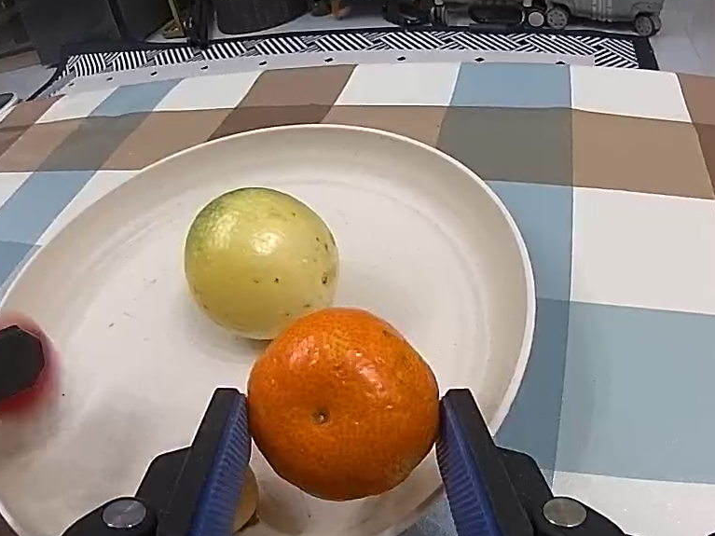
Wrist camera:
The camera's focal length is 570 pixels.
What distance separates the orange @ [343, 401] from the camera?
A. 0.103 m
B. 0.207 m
A.
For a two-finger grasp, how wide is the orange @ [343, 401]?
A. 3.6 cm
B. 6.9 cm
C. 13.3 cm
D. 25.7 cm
A.
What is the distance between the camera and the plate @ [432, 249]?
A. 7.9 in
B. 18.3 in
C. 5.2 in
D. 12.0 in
A.
